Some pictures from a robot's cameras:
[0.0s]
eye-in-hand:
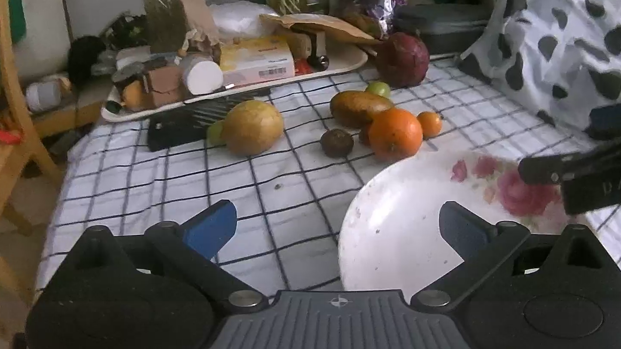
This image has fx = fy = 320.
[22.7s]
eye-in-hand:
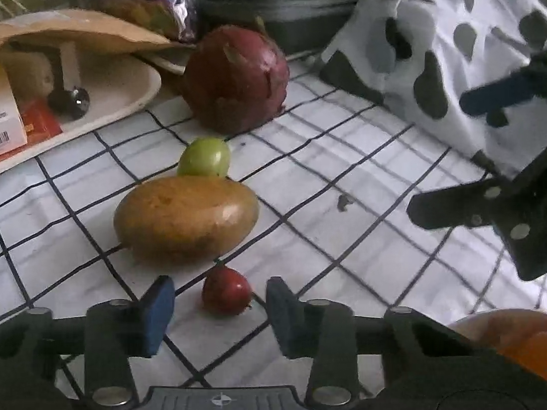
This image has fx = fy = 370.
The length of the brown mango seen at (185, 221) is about 69 mm.
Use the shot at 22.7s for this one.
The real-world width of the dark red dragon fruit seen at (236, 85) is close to 74 mm.
